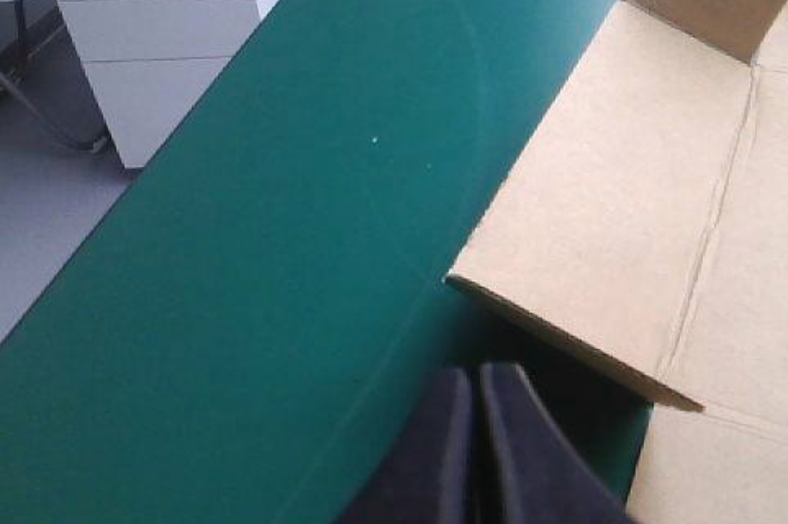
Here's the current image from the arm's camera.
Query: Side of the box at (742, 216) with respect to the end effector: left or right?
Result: right
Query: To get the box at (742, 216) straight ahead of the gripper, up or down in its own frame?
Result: down
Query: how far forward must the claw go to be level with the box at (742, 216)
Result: 0.280 metres
